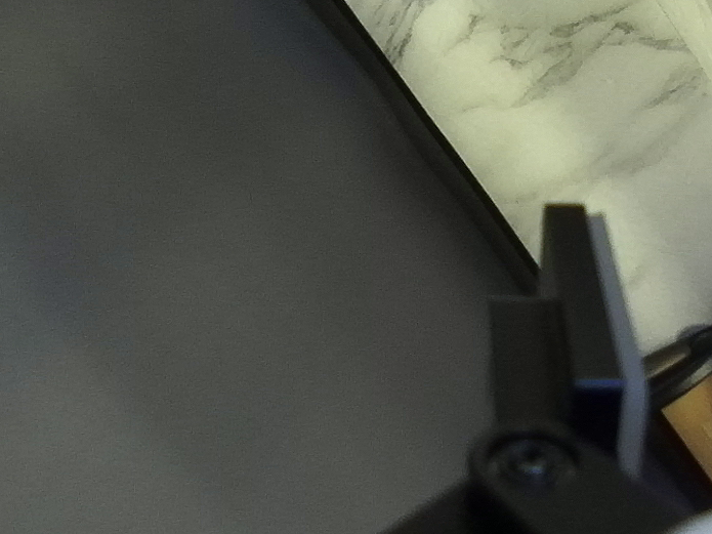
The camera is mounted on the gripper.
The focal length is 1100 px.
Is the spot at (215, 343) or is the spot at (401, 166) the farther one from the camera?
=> The spot at (401, 166)
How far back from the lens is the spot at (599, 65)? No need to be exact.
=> About 25in
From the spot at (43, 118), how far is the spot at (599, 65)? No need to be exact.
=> About 12in
